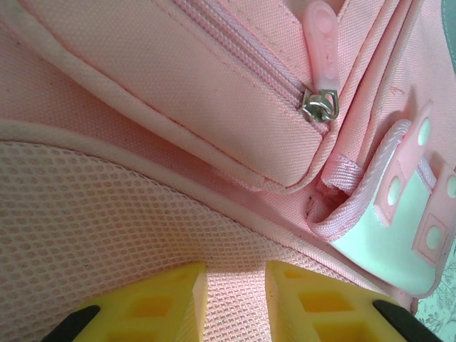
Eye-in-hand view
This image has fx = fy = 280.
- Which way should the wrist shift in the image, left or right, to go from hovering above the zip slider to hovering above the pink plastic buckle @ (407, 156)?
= right
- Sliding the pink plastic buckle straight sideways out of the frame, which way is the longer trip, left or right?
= left
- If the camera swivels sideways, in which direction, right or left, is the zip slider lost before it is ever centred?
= left
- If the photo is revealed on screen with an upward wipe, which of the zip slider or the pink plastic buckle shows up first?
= the pink plastic buckle
